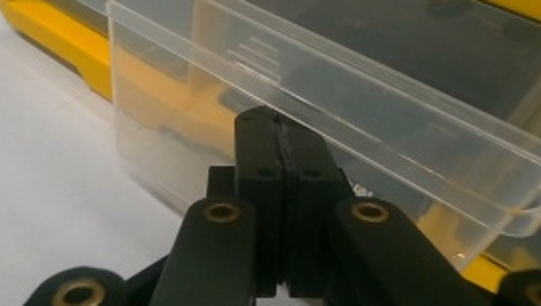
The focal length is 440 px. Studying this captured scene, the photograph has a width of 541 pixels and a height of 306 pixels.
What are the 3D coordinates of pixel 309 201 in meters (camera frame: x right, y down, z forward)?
(0.006, 0.008, 0.072)

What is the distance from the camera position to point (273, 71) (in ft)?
0.291

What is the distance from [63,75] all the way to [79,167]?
0.068m

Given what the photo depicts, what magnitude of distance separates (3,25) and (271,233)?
24.6 centimetres

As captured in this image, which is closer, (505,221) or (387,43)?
(505,221)

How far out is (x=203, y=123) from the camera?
11.5 cm

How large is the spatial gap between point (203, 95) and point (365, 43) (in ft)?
0.214

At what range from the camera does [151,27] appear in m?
0.100

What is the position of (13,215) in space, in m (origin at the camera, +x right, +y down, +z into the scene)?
(-0.099, 0.024, 0.161)

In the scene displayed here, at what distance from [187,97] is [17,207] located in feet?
0.327

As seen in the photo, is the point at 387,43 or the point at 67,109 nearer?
the point at 387,43

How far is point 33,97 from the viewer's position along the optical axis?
0.207m

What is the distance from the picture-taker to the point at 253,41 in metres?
0.087

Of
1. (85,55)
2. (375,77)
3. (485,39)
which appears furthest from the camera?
(85,55)

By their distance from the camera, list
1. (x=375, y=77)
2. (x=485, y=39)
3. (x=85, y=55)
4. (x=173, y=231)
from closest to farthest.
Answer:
(x=375, y=77)
(x=485, y=39)
(x=173, y=231)
(x=85, y=55)

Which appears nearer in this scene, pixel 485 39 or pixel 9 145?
pixel 485 39

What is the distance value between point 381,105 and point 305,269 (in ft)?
0.105

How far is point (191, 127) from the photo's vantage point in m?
0.120

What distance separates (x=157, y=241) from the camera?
0.168 meters

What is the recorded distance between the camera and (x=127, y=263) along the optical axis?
15.8 cm

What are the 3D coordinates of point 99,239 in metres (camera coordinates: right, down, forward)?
(-0.065, 0.033, 0.162)

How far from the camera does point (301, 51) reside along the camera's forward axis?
0.082 m

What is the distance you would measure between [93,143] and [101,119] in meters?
0.017
